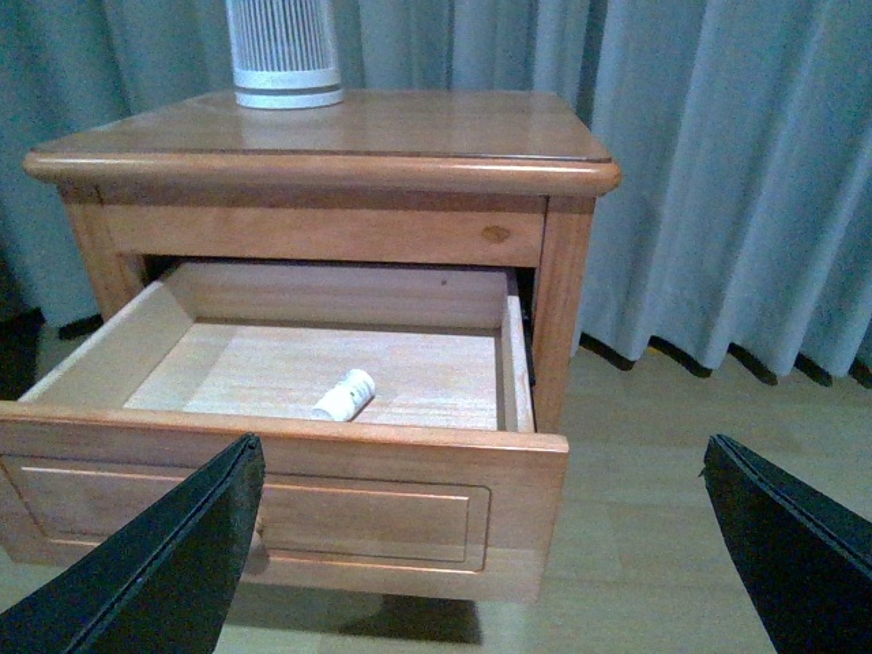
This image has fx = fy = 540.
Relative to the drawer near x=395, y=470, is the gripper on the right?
yep

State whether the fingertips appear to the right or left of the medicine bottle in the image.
right

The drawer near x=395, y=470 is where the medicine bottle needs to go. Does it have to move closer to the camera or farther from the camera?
closer

